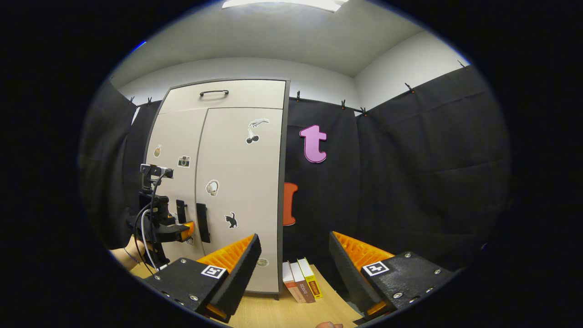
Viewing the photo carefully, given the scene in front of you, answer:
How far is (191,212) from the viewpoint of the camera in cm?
34.4

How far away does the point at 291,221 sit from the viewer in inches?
31.38

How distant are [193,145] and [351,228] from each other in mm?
1040

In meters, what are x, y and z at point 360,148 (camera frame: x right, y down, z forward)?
(0.517, -0.167, 1.021)

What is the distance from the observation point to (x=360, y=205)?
36.63 inches

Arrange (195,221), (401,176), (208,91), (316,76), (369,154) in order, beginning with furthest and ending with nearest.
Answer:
(316,76) > (369,154) > (401,176) > (208,91) > (195,221)

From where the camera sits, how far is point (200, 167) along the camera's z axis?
1.204 ft

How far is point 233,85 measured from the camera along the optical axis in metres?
0.438

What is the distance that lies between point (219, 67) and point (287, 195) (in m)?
2.119

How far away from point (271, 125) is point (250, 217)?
0.313 meters

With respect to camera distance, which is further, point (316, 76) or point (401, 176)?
point (316, 76)

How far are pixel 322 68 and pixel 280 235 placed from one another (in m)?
2.444

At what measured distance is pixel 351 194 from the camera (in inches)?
35.93

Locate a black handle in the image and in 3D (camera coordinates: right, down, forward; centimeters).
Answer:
(214,93), at (-29.2, -31.5, 41.8)

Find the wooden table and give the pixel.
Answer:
(273, 310)

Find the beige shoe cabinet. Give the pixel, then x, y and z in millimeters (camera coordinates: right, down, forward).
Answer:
[241, 182], at (-141, 47, 384)

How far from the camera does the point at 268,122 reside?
0.418 m

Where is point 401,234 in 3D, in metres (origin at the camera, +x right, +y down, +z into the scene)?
(0.636, 0.441, 0.578)

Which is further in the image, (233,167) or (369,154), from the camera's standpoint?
(369,154)

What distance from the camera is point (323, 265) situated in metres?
0.798
